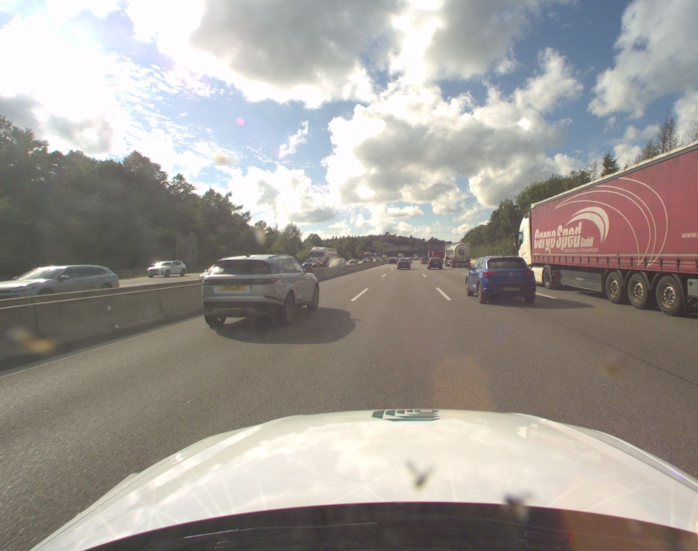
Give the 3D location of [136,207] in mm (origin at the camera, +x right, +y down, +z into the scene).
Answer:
(-33674, -11055, 70356)

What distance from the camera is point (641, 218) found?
32.6 ft

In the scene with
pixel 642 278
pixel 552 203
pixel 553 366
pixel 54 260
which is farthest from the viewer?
pixel 54 260

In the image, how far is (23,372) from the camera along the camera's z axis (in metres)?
6.34

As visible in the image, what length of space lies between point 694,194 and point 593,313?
3.52 metres

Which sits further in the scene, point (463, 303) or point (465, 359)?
point (463, 303)

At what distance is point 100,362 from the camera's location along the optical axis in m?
6.86

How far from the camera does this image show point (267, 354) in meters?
6.82

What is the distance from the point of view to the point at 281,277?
360 inches

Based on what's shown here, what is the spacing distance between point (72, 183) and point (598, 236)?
64.3 meters

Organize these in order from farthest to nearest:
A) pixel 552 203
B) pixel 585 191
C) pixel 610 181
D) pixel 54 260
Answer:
pixel 54 260, pixel 552 203, pixel 585 191, pixel 610 181

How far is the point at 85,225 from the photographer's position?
59836 mm

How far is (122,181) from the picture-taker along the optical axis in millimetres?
73578

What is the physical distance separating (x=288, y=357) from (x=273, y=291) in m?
2.34

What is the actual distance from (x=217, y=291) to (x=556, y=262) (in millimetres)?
14171

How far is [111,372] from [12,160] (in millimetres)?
60968

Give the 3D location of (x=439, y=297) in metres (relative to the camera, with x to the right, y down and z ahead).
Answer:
(3.47, 0.83, 15.05)

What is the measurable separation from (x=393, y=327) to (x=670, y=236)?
22.8 ft

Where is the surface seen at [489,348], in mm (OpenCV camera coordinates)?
(2352, 1187, 6535)

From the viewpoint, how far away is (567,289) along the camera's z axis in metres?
16.2

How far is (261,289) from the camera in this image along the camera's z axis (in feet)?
26.8

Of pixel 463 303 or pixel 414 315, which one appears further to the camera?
pixel 463 303

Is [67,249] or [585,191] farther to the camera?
[67,249]
